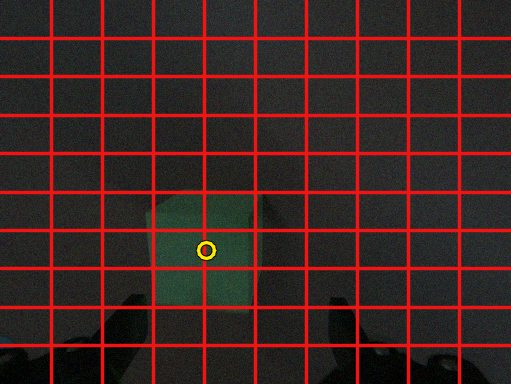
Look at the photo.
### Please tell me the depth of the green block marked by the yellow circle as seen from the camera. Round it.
Roughly 18 centimetres.

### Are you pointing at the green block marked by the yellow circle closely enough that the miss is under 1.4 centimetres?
No.

